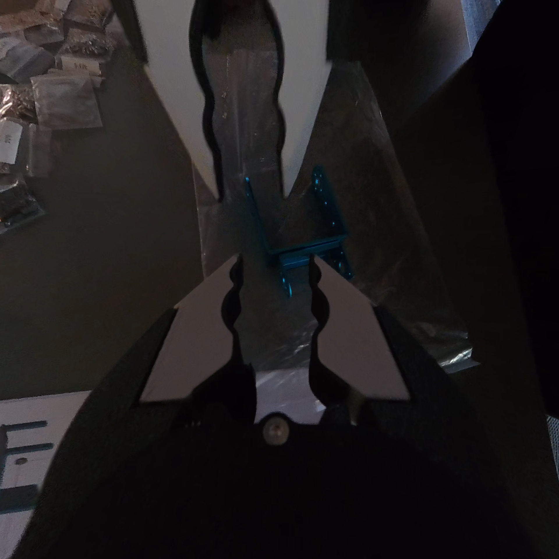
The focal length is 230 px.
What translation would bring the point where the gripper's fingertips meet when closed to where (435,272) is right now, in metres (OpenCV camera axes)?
(0.122, 0.009, 0.030)

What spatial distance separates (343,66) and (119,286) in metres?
0.290

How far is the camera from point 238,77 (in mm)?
216

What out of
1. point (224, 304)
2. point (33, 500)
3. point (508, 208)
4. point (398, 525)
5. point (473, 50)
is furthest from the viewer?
point (473, 50)

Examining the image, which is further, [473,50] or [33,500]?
[473,50]

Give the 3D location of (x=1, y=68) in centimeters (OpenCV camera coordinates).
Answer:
(-21.6, -16.4, 18.3)

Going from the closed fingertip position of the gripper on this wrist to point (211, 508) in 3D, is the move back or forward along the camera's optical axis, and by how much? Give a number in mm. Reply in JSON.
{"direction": "back", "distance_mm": 112}

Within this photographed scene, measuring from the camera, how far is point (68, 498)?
0.045 m

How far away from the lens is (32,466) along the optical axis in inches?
4.89

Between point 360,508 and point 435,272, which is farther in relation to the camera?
point 435,272

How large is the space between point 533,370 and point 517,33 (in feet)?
0.939

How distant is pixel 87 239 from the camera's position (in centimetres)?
16.1

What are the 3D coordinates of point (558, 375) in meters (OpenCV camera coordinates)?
(0.207, 0.071, 0.174)

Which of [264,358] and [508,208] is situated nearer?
[264,358]

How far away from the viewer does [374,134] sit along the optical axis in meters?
0.216

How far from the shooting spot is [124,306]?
152mm

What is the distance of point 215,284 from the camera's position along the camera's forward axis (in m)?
0.106

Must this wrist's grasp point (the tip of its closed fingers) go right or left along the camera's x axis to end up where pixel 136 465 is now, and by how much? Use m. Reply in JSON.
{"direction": "left", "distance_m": 0.028}

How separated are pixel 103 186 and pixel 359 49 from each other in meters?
0.284

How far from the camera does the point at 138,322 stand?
0.493 ft

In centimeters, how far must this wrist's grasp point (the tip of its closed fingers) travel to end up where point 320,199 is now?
6.5

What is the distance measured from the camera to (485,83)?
24.0 cm

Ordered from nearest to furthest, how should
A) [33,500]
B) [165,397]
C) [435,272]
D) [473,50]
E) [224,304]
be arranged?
1. [165,397]
2. [224,304]
3. [33,500]
4. [435,272]
5. [473,50]

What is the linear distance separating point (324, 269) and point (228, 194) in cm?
10.9

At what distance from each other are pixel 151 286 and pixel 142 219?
5.1 cm

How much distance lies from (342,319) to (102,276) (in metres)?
0.158

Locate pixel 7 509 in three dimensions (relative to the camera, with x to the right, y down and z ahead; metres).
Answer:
(-0.137, 0.116, 0.118)
